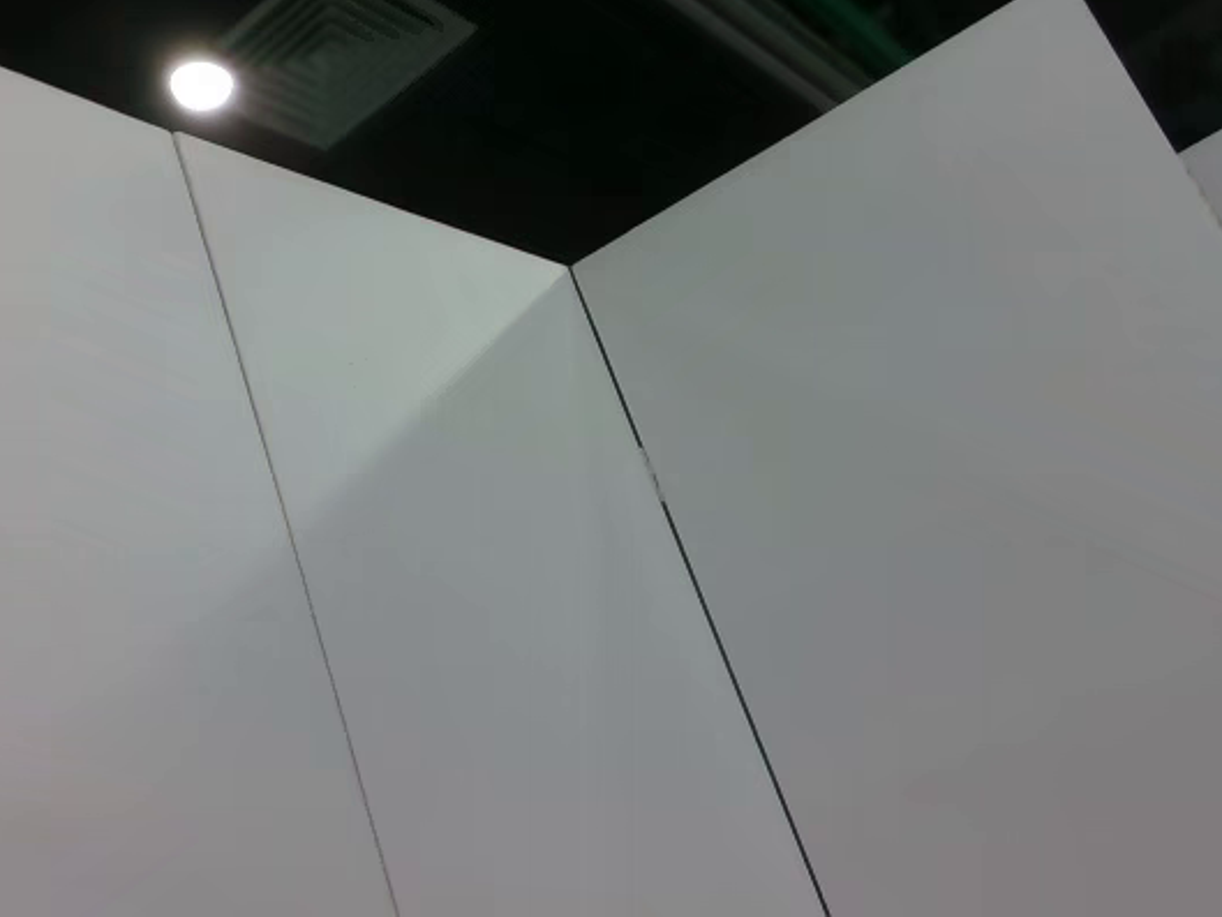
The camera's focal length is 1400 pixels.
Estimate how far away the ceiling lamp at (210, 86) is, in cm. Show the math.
Physical span ≈ 13.6 cm
Endpoints: (169, 86), (234, 86)
Span in pixels = 234 - 169 = 65 px
Distance from the camera = focal length · physical span / span in pixels = 1400 · 13.6 / 65 = 292.9 cm
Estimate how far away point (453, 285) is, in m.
0.913
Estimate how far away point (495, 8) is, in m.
3.285
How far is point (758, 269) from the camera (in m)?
0.972
